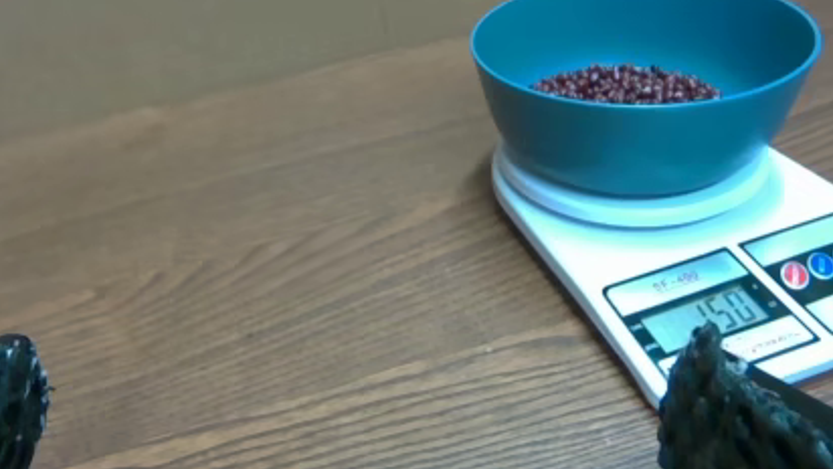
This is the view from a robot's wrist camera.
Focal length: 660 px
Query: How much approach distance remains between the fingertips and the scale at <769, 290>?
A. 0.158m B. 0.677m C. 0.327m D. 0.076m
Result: A. 0.158m
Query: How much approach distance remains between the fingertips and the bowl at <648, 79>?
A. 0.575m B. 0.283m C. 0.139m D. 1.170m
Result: B. 0.283m
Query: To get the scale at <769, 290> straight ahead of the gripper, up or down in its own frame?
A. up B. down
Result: B. down
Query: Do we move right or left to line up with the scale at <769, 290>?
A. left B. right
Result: B. right
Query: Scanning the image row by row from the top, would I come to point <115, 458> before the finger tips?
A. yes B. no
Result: B. no
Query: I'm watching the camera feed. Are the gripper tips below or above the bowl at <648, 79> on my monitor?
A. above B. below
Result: B. below
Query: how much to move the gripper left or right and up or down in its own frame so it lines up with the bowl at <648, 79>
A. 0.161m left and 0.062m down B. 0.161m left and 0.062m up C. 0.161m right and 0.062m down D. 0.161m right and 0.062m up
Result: C. 0.161m right and 0.062m down
